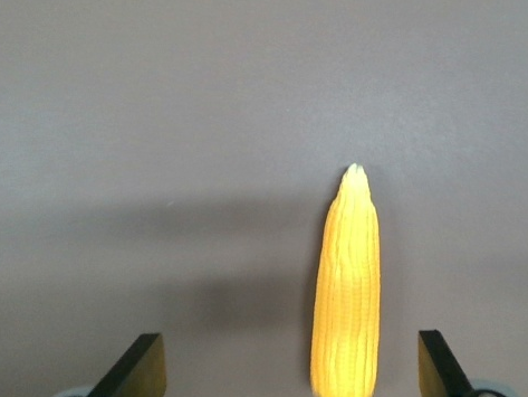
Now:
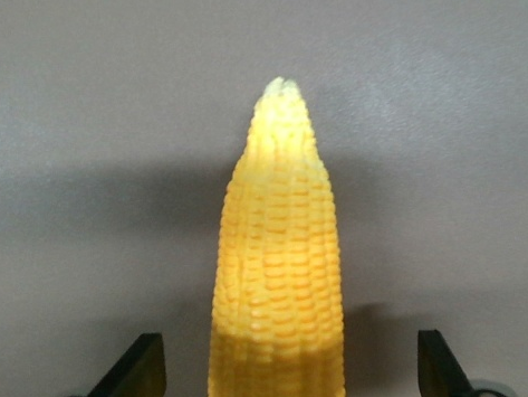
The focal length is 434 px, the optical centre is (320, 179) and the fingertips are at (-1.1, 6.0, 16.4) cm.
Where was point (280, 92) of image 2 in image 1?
[356, 171]
